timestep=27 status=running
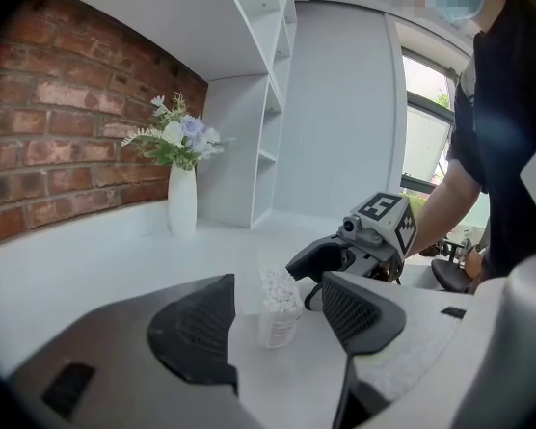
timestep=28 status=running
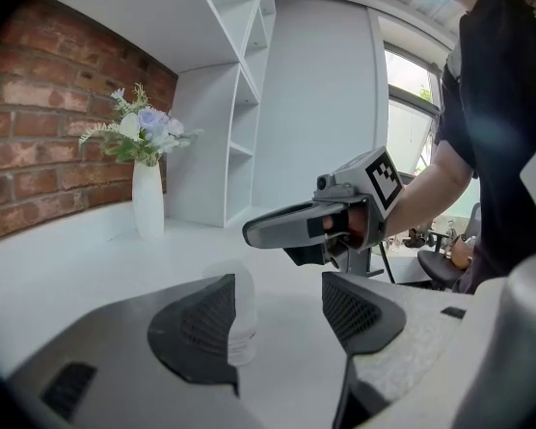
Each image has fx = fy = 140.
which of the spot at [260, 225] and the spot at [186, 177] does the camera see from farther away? The spot at [186, 177]
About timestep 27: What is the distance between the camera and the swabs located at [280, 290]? 14.2 cm
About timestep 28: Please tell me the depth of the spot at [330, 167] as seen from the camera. 91.7 cm
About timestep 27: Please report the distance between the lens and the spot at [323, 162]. 71.9 cm
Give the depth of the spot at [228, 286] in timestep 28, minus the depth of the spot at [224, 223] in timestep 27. -41.8 cm
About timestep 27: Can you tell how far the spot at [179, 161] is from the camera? 30.3 cm
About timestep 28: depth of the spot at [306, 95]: 80.8 cm
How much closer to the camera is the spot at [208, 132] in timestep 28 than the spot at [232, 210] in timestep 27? 11.1 cm
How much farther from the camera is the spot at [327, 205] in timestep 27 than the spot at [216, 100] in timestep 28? 44.2 cm
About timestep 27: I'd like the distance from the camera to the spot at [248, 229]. 48.1 cm
